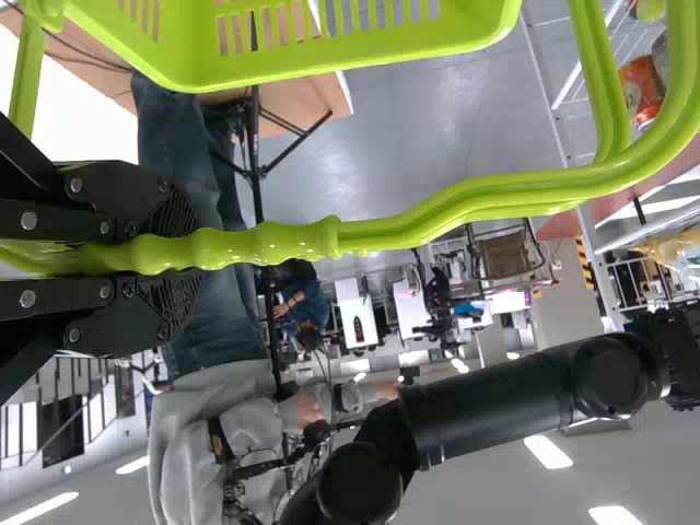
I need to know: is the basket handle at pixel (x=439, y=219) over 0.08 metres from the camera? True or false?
True.
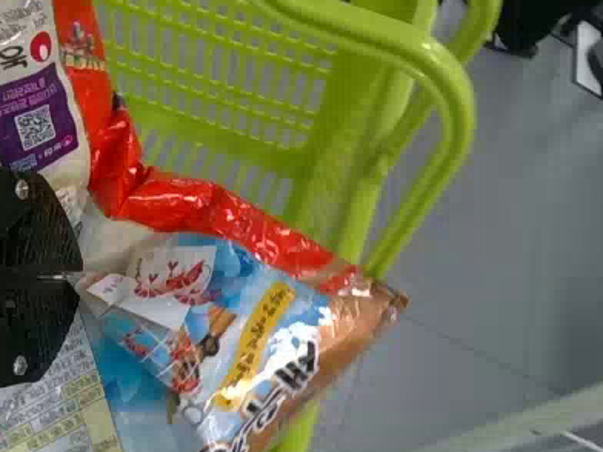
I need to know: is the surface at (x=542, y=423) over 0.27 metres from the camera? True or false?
True.
